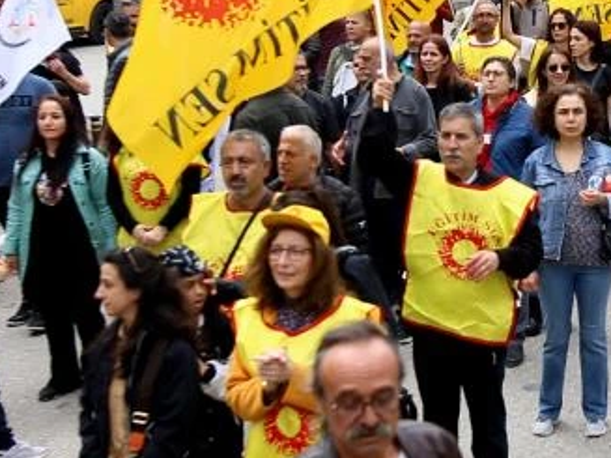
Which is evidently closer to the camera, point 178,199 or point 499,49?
point 178,199

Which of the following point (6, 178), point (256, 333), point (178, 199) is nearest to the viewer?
point (256, 333)

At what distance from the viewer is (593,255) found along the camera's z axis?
8.47 m

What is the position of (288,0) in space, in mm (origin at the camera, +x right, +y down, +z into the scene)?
(-66, -899, 7331)

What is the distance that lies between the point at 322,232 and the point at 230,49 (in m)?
1.59

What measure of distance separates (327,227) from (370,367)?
2.39 m

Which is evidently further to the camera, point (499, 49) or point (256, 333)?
point (499, 49)

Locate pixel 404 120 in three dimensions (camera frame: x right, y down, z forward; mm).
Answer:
(542, -592, 10144)

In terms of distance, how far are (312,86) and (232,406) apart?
24.7ft

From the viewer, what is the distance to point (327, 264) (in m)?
5.55

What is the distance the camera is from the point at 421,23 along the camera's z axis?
12.9 m

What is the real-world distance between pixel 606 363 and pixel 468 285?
1765 millimetres

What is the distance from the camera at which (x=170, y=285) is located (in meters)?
5.56

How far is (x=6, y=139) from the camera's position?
11994 millimetres

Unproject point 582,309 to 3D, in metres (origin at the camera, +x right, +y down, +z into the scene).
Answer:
(1.30, 0.38, 8.71)

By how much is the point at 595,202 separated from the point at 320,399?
15.0 ft

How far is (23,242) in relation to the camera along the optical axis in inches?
380

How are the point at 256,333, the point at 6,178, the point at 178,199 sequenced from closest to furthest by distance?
1. the point at 256,333
2. the point at 178,199
3. the point at 6,178

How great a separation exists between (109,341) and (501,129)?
16.0 feet

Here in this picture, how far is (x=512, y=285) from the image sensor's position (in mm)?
7345

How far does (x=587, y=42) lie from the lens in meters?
11.7

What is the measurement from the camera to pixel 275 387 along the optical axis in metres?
5.45
